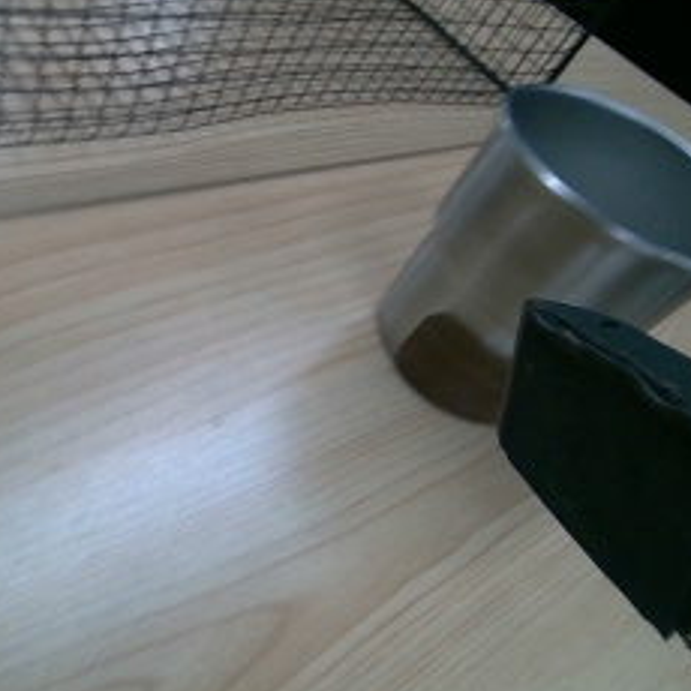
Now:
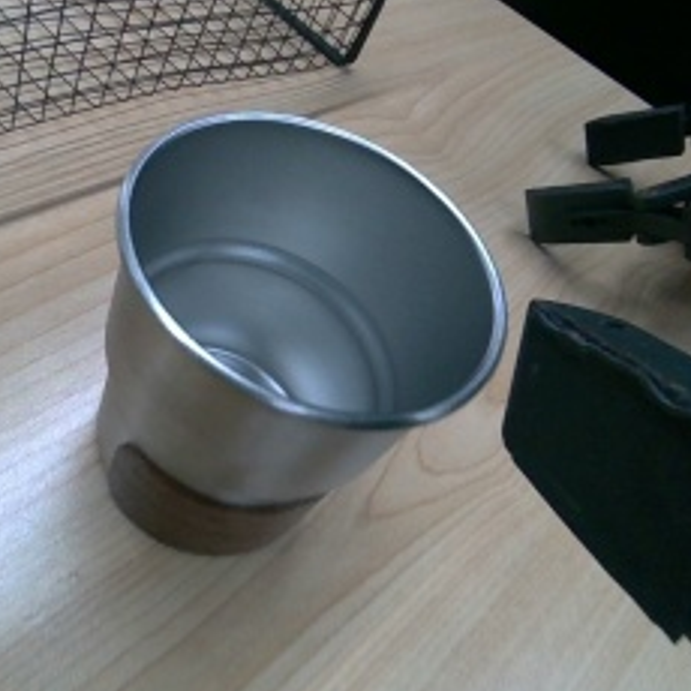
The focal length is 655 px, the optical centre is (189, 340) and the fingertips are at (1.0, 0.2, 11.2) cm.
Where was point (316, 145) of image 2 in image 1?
[595, 117]
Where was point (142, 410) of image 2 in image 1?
[480, 271]
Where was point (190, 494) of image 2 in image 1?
[489, 349]
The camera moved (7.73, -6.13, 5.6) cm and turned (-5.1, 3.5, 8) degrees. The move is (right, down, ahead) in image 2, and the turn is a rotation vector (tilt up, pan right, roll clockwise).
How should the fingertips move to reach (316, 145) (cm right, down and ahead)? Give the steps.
In image 1: (595, 117)
Lens distortion: small
Corrected for the turn = (595, 117) rotated by (5.1, -3.5, -8) degrees = (517, 6)
Parallax in x = 517 - 316 = 201 px
Pixels from centre = 517 - 189 = 328 px
Depth = (focal length · move right - pixels from centre · move ahead) / parallax = (655 · 7.73 - 328 · 5.6) / 201 = (5063.15 - 1836.8) / 201 = 3226.35 / 201 = 16.1 cm
Right of the camera = (x - centre x) · depth / focal length = (316 - 189) · 16.1 / 655 = 3.1 cm
Down from the camera = (y - centre y) · depth / focal length = (145 - 340) · 16.1 / 655 = -4.8 cm
From the fingertips = (right, down, depth) - fingertips = (3.1, -4.8, 16.1) - (1.0, 0.2, 11.2) = (2.1, -5.0, 4.9) cm
Between the fingers? no
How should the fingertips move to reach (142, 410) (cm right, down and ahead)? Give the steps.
In image 1: (480, 271)
Lens distortion: small
Corrected for the turn = (480, 271) rotated by (5.1, -3.5, -8) degrees = (421, 177)
Parallax in x = 421 - 142 = 279 px
Pixels from centre = 421 - 189 = 232 px
Depth = (focal length · move right - pixels from centre · move ahead) / parallax = (655 · 7.73 - 232 · 5.6) / 279 = (5063.15 - 1299.2) / 279 = 3763.95 / 279 = 13.5 cm
Right of the camera = (x - centre x) · depth / focal length = (142 - 189) · 13.5 / 655 = -1.0 cm
Down from the camera = (y - centre y) · depth / focal length = (410 - 340) · 13.5 / 655 = 1.4 cm
From the fingertips = (right, down, depth) - fingertips = (-1.0, 1.4, 13.5) - (1.0, 0.2, 11.2) = (-2.0, 1.2, 2.3) cm
Between the fingers? no
